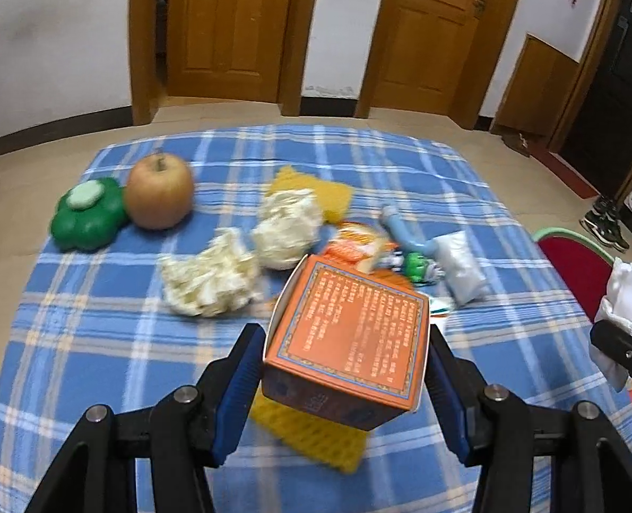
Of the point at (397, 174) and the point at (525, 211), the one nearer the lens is the point at (397, 174).
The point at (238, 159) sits 1.2 feet from the camera.
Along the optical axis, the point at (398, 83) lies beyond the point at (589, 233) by 1.9 feet.
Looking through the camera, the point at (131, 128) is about 5.1 feet away.
